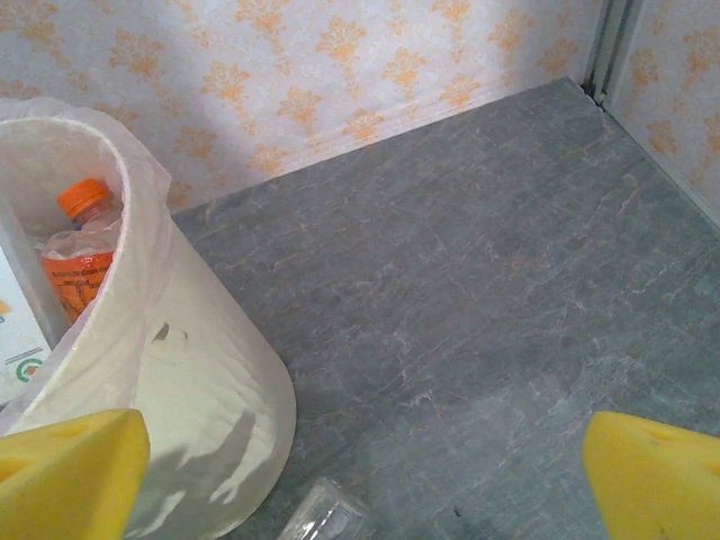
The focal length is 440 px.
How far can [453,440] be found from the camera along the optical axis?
407 mm

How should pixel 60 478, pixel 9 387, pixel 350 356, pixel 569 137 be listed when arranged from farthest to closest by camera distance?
1. pixel 569 137
2. pixel 350 356
3. pixel 9 387
4. pixel 60 478

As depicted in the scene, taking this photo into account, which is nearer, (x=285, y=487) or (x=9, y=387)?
(x=9, y=387)

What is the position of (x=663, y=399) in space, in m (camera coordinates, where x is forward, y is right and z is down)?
(0.389, 0.267, 0.119)

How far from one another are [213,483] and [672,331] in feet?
1.399

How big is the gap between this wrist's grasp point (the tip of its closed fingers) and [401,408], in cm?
35.7

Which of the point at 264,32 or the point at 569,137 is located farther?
the point at 569,137

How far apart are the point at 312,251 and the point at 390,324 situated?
0.482 feet

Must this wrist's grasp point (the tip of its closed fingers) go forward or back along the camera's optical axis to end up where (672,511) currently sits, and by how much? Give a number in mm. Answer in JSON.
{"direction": "back", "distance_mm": 24}

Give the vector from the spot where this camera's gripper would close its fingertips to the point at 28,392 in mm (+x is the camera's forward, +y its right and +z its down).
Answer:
(74, -130, 13)

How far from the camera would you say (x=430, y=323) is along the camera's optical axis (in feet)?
1.552

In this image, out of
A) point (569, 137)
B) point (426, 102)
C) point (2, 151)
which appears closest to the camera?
point (2, 151)

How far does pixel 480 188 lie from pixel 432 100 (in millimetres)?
151

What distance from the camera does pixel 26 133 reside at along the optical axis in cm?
27.9

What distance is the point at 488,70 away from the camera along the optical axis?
0.593 metres

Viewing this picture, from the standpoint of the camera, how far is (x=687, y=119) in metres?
0.526

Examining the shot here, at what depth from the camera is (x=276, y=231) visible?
58.8 centimetres

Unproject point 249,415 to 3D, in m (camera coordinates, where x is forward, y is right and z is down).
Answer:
(0.339, -0.089, 0.115)

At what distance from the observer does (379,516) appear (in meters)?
0.386

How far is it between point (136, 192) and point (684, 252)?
0.509 meters

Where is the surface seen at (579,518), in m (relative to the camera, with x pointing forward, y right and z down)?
(0.356, 0.176, 0.206)

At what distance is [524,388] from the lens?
418 millimetres

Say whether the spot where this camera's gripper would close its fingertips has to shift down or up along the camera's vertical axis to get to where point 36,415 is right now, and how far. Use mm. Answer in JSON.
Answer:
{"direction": "down", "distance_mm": 22}

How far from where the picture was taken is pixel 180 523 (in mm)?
299

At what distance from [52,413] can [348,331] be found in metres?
0.335

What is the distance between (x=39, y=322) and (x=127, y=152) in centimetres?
10.6

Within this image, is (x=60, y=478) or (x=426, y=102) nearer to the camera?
(x=60, y=478)
